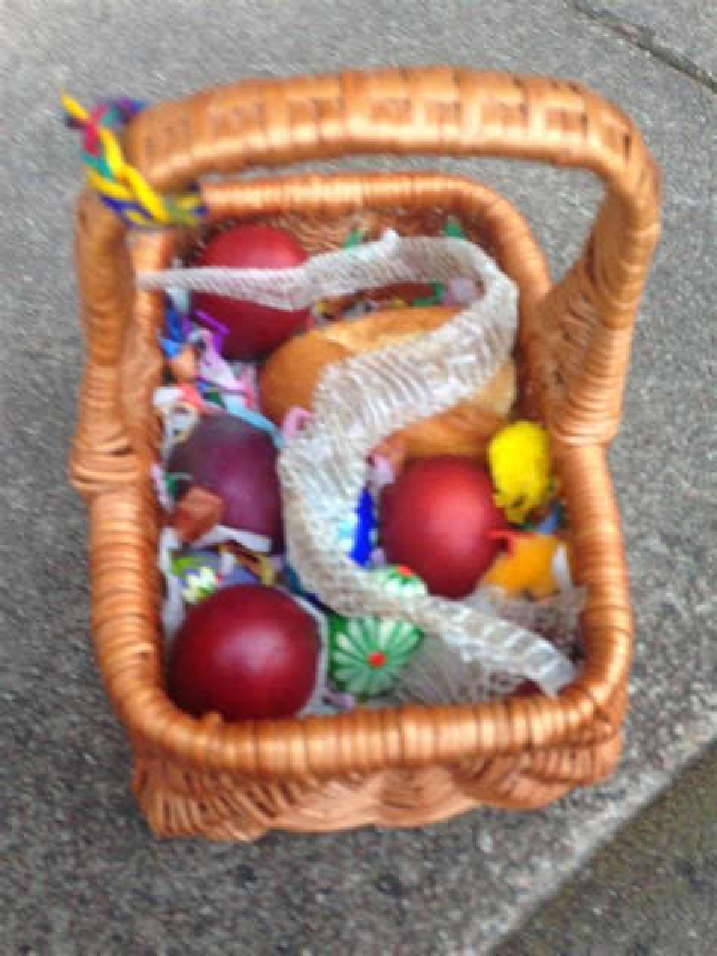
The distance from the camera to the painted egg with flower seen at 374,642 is 54.4 cm.
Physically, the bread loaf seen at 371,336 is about 8.9 cm in length.
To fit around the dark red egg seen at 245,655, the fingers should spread 4.4 cm.
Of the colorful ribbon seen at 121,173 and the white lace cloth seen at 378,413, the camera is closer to the colorful ribbon.
